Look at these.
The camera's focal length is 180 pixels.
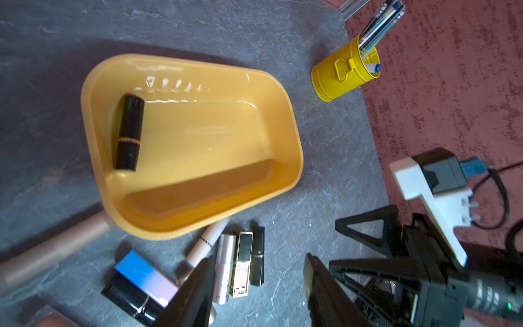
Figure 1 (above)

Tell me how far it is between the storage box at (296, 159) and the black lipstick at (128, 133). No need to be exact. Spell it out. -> Two hundred twenty millimetres.
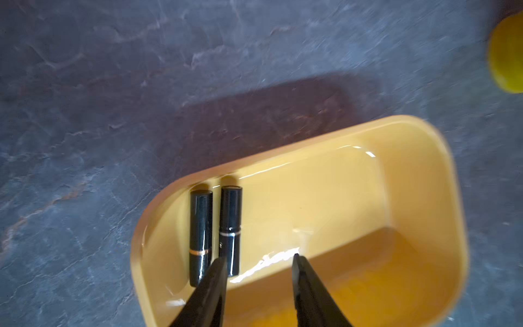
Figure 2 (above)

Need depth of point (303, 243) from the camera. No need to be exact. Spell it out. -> One hundred ninety-six millimetres.
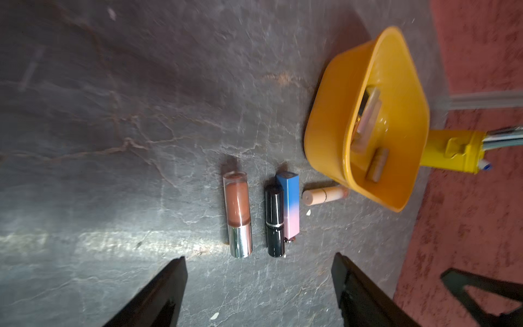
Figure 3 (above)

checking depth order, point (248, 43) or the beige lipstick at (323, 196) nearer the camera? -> Point (248, 43).
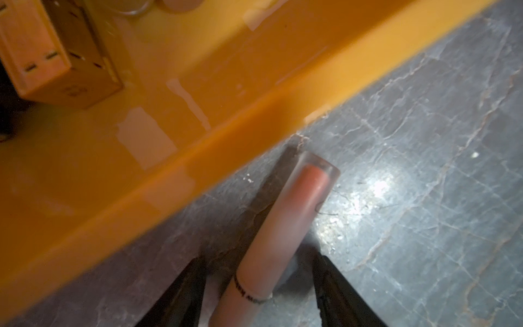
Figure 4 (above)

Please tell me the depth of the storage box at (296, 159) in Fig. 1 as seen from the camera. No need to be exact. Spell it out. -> Two hundred ninety millimetres.
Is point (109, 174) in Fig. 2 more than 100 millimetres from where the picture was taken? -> Yes.
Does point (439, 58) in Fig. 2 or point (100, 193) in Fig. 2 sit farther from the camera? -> Point (439, 58) in Fig. 2.
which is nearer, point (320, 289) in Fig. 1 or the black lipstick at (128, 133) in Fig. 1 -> Point (320, 289) in Fig. 1.
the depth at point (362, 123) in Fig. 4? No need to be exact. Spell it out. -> Ninety millimetres.
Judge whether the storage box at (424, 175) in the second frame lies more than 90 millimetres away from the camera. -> Yes.
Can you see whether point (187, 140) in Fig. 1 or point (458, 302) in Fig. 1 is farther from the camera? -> Point (187, 140) in Fig. 1.
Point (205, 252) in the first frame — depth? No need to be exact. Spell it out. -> Two hundred twenty-nine millimetres.
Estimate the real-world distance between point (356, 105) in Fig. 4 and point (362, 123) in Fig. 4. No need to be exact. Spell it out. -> Nine millimetres.
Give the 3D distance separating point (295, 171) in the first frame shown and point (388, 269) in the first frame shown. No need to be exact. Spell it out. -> One hundred fifty-four millimetres.
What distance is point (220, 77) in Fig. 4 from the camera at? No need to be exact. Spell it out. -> Eighty-five millimetres.
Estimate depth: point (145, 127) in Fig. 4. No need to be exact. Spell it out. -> Eighty-eight millimetres.
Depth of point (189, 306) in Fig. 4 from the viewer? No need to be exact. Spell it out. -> Seventy-six millimetres.
